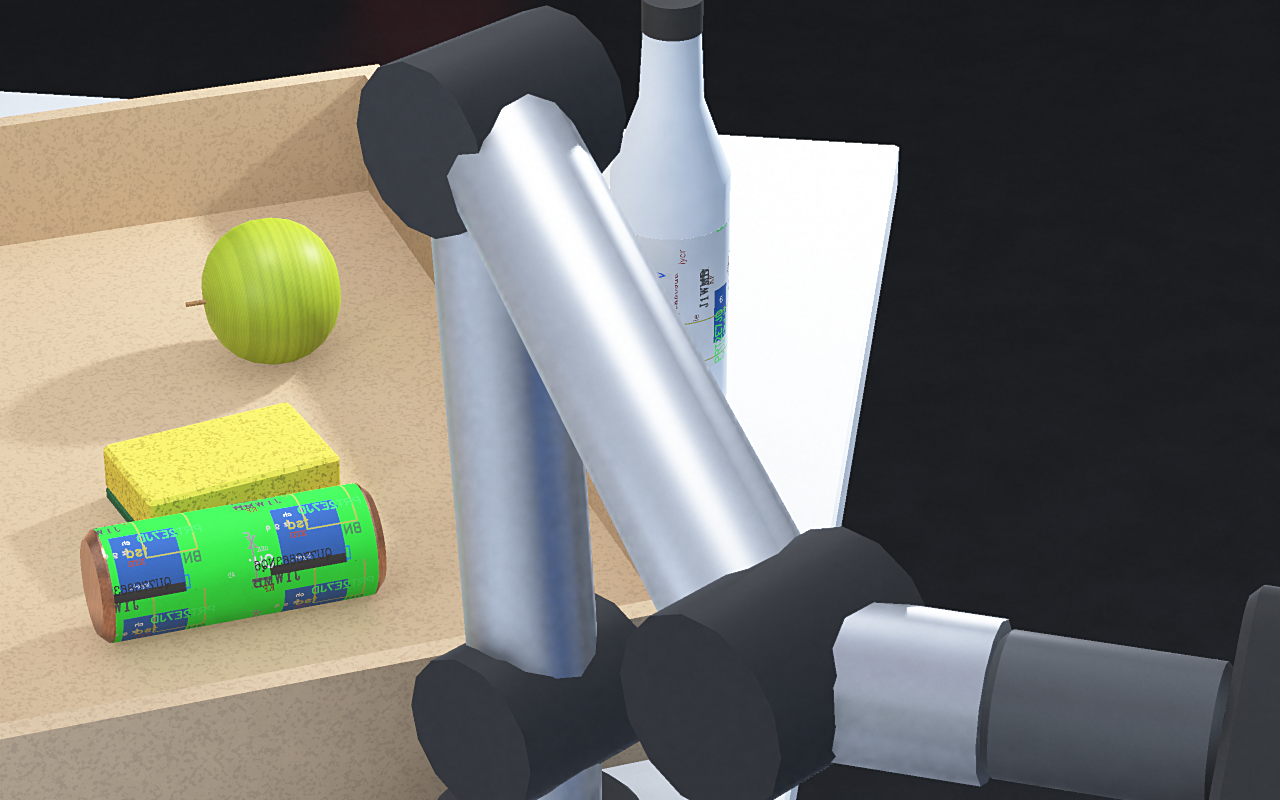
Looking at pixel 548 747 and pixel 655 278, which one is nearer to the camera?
pixel 655 278

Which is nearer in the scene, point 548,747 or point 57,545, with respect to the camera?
point 548,747

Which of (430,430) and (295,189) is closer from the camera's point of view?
(430,430)

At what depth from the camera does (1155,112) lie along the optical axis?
4.137 metres

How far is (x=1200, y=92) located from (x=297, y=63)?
99.9 cm

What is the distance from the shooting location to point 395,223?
2128 mm

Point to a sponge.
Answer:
(218, 464)

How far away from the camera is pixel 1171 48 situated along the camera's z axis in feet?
14.072

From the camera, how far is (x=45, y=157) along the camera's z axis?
209.3cm

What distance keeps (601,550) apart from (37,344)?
1.193 ft

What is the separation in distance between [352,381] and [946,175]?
2.087 m

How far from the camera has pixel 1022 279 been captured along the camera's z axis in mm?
3785

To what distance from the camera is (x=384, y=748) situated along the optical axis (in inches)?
63.94

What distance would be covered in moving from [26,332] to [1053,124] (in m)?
2.242

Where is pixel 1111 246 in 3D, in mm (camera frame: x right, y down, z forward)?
(477, -155, 3851)

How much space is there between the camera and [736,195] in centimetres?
217.7

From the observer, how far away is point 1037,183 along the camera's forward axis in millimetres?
3979

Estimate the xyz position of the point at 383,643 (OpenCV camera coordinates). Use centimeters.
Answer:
(-11.8, 11.2, 175.3)
